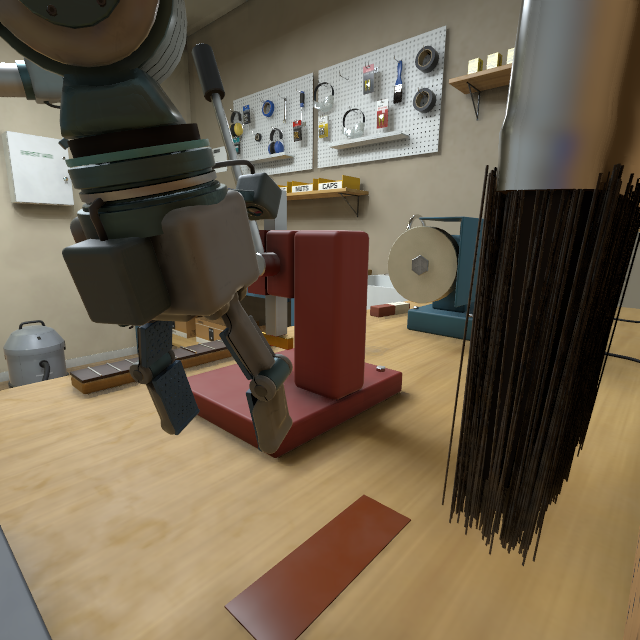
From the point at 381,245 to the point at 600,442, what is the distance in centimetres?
221.6

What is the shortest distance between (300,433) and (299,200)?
108.82 inches

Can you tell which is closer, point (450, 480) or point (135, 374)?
point (135, 374)

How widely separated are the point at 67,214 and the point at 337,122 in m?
2.214

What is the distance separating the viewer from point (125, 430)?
0.439 metres

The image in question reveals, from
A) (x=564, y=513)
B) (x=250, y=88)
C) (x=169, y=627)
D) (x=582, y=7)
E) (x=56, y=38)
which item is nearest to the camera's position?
(x=582, y=7)

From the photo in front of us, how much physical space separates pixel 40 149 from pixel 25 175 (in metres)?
0.217

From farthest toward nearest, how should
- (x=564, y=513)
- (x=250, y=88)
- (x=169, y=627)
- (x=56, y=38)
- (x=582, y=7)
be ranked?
(x=250, y=88)
(x=564, y=513)
(x=169, y=627)
(x=56, y=38)
(x=582, y=7)

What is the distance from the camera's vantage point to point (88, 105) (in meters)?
0.147

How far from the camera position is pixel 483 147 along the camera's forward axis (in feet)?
6.747

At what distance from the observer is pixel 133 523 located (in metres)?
0.298

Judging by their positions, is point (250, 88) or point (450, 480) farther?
point (250, 88)

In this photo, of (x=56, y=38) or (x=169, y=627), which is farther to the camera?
(x=169, y=627)

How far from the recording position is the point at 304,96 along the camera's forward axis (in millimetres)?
2747

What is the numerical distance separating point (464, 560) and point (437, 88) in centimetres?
241.5

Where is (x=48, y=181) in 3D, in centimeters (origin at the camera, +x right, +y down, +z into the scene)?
(-196.8, -100.4, 286.7)

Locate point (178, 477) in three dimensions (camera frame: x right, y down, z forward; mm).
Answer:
(-127, 142, 355)

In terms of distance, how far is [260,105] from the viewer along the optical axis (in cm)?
306.7

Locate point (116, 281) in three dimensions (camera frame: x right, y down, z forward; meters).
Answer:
(-0.083, -0.016, 0.161)

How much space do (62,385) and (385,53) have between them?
2523 millimetres

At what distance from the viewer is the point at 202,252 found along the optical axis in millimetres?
173

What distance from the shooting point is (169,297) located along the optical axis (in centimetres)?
18.3

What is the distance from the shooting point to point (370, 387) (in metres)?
0.496
